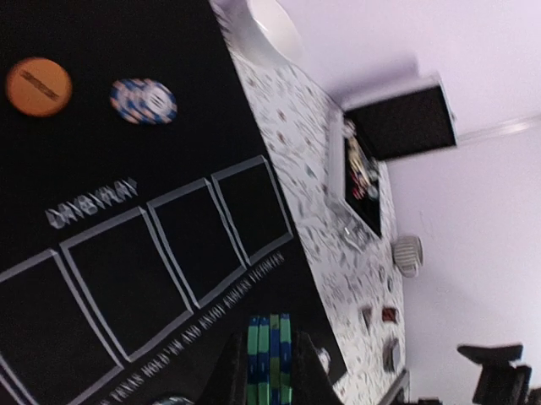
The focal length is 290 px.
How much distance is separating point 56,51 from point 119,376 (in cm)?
24.9

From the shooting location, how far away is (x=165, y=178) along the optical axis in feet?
0.76

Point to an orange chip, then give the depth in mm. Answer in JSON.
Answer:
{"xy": [38, 85], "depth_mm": 149}

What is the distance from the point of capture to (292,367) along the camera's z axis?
0.231 feet

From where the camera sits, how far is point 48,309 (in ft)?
0.45

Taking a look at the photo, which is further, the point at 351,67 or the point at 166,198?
the point at 351,67

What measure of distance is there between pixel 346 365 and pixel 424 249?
553 mm

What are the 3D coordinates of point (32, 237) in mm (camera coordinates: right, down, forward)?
(-148, 24, 138)

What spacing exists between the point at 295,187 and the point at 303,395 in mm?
349

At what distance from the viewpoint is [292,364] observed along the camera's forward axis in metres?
0.07

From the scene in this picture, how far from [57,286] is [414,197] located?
961 millimetres

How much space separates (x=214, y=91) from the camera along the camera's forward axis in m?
0.29

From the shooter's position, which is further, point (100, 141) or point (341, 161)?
point (341, 161)

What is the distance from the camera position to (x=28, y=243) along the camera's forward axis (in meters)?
0.14

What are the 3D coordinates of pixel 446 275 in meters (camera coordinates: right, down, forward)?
(0.555, 0.238, 0.756)

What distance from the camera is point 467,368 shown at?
2.085 feet

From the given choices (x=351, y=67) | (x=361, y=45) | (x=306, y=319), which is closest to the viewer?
(x=306, y=319)

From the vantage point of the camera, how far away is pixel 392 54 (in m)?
0.46
